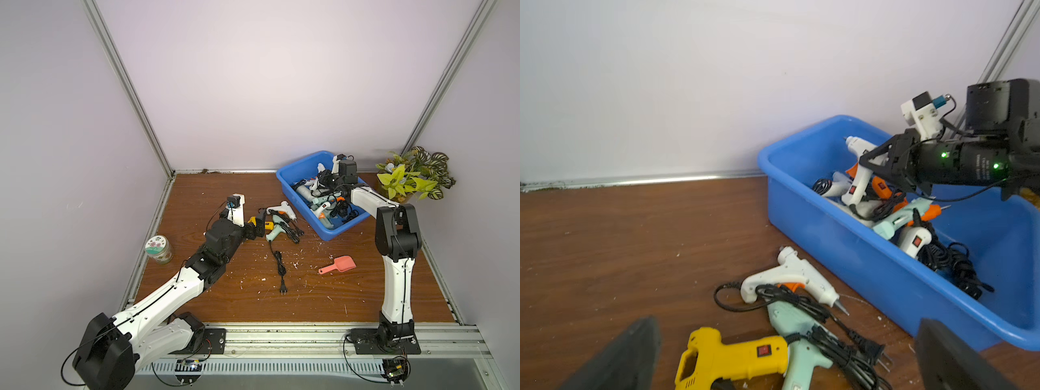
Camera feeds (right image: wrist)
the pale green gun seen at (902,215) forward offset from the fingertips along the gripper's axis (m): 0.283
